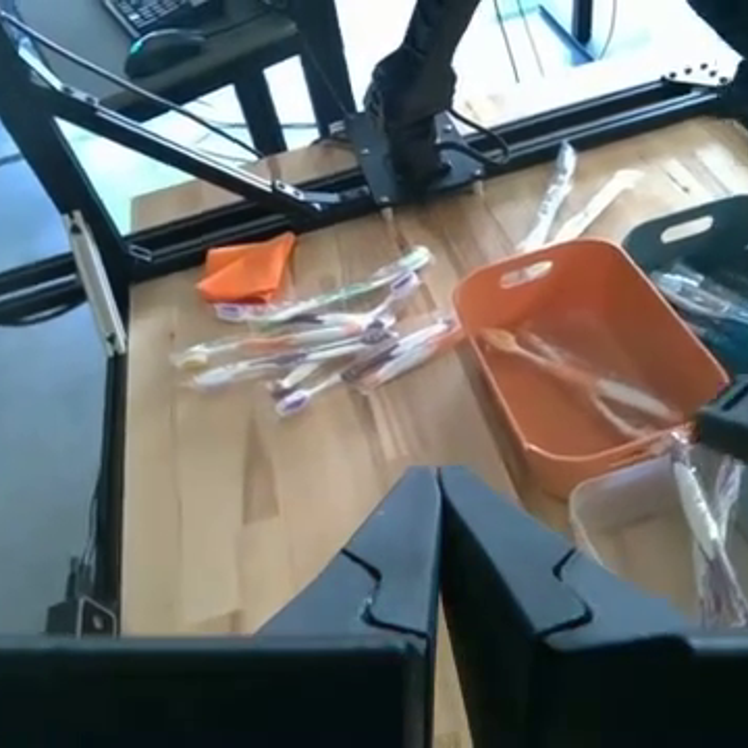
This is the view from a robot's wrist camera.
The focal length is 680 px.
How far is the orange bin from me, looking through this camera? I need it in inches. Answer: 23.5
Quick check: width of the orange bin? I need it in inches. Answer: 6.0
